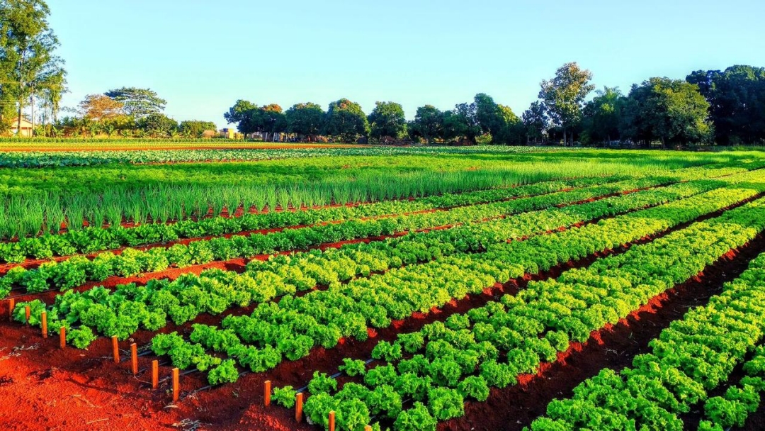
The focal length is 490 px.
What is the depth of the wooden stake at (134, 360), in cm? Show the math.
Edge pixels: (133, 342), (135, 375)
Real size ~ 37.7 cm
Size in the image = sqrt((135 - 133)**2 + (375 - 342)**2) = 33 px
Distance = focal length * real size / size in the image = 490 * 37.7 / 33 = 559.8 cm
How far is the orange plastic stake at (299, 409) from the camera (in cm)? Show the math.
Edge pixels: (299, 392), (297, 422)
Real size ~ 29.7 cm
Size in the image = sqrt((299 - 297)**2 + (422 - 392)**2) = 30 px
Distance = focal length * real size / size in the image = 490 * 29.7 / 30 = 485.1 cm
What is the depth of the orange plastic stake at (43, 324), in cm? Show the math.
Edge pixels: (43, 311), (44, 338)
Real size ~ 35.5 cm
Size in the image = sqrt((44 - 43)**2 + (338 - 311)**2) = 27 px
Distance = focal length * real size / size in the image = 490 * 35.5 / 27 = 644.3 cm
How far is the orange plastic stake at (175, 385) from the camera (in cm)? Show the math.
Edge pixels: (175, 367), (175, 402)
Real size ~ 37.8 cm
Size in the image = 402 - 367 = 35 px
Distance = focal length * real size / size in the image = 490 * 37.8 / 35 = 529.2 cm
